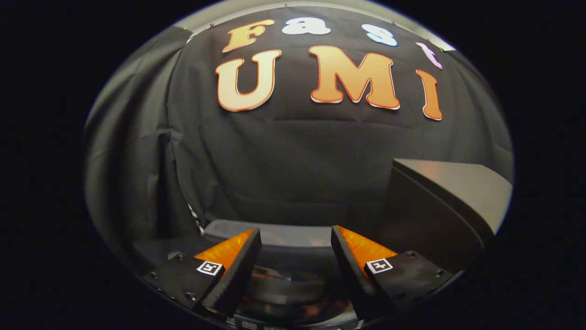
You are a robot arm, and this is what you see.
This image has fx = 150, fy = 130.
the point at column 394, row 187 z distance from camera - 19.9 cm
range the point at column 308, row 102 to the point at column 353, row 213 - 59.3 cm
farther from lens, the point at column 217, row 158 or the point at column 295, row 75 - the point at column 217, row 158
